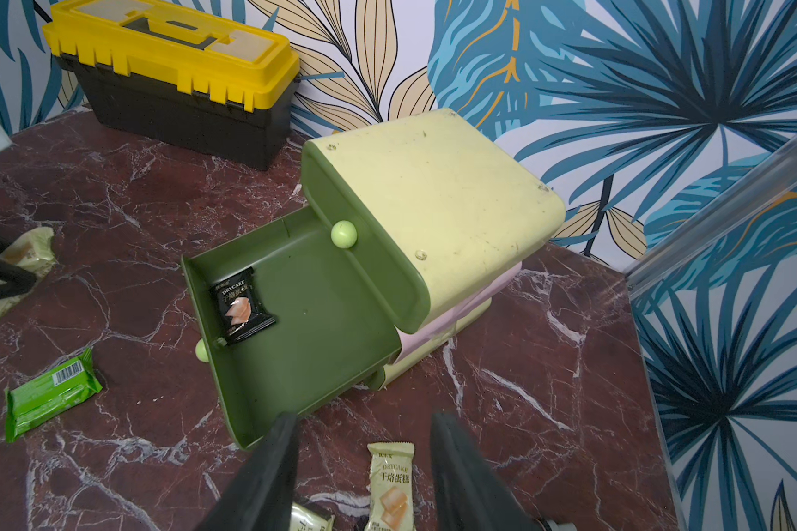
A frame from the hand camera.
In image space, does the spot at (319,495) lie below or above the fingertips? below
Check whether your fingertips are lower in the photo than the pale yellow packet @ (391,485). no
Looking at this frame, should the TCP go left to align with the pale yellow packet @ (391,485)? no
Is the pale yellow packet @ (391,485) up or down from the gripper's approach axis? down
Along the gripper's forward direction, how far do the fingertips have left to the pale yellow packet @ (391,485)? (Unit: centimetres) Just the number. 12.6
